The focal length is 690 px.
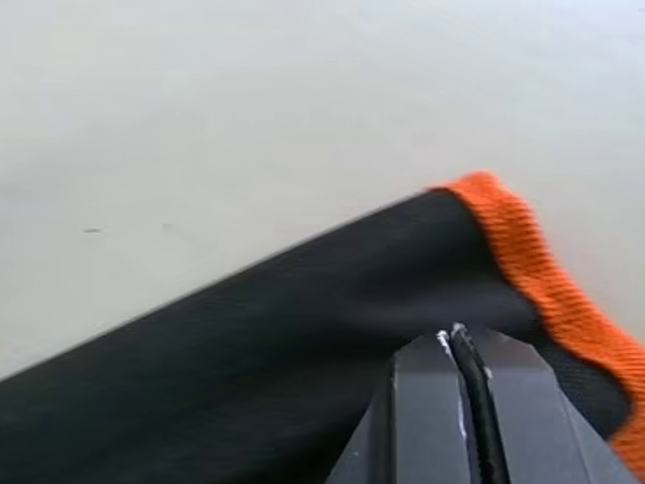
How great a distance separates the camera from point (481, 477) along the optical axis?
0.201ft

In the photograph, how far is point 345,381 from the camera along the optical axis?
107mm

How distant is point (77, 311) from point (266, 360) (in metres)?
0.035

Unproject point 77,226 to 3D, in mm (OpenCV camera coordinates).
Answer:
(-45, -3, 133)

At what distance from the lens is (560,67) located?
0.476 ft

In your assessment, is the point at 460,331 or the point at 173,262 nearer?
the point at 460,331

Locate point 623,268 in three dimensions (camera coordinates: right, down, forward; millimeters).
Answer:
(50, 4, 110)

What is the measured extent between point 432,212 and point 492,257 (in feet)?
0.043

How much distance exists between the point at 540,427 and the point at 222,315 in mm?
61

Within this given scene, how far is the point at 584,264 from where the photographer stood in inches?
4.41

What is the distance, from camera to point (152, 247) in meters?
0.127

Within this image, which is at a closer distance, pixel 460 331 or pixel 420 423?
pixel 420 423

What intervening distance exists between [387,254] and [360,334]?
0.015 meters

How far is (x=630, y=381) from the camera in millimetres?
97

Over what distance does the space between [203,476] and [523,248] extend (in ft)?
0.209

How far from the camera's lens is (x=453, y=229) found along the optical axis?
0.389ft

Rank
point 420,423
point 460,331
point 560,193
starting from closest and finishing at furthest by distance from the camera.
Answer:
point 420,423 < point 460,331 < point 560,193

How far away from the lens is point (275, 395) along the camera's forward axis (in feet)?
0.348

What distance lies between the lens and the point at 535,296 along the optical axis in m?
0.112

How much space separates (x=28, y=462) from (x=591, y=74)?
5.00 inches

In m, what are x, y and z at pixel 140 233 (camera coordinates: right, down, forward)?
(-0.033, -0.001, 0.130)

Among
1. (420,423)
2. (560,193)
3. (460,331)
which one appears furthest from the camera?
(560,193)

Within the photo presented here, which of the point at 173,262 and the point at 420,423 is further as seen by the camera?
the point at 173,262
